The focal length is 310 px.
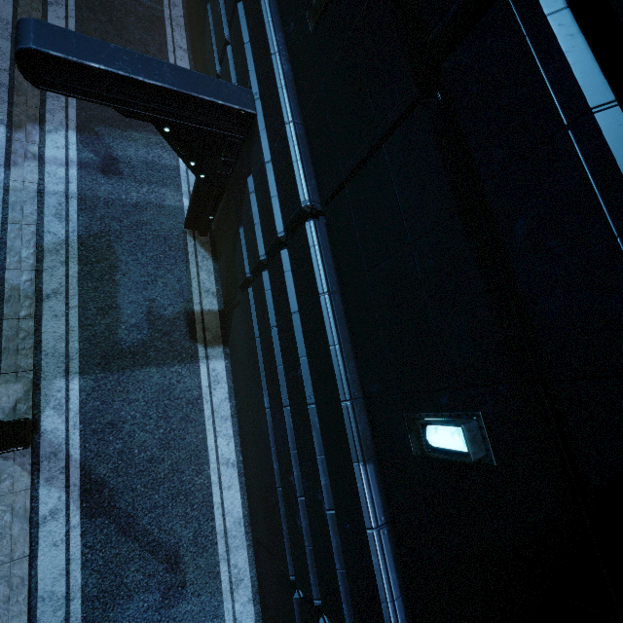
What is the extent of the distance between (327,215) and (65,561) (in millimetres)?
8801

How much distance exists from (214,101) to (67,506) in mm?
8929

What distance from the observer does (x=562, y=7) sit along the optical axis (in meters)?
1.96

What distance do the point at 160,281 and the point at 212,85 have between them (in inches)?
211

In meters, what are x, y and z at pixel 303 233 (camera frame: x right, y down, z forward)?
(-0.13, -1.20, 4.78)

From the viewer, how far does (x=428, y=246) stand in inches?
121

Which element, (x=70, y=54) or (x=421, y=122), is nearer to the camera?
(x=421, y=122)

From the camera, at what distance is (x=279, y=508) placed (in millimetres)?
6020

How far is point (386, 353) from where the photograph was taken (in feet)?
11.9

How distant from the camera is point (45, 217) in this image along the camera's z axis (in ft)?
27.0

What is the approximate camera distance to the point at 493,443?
2.60 metres

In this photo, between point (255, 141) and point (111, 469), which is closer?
point (255, 141)

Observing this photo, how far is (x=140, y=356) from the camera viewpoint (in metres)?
8.31

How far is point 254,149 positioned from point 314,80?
2.07 metres

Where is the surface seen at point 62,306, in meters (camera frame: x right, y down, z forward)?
(-6.25, -0.13, 7.82)

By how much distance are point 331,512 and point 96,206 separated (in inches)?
384

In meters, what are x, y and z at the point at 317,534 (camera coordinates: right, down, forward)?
(0.10, 3.43, 4.79)

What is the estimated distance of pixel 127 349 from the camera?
8211 mm

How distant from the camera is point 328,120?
4445mm

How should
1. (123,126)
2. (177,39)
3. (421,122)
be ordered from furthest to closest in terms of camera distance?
(177,39)
(123,126)
(421,122)

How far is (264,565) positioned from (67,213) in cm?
1042

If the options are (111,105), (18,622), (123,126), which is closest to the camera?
(111,105)

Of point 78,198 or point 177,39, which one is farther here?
point 177,39
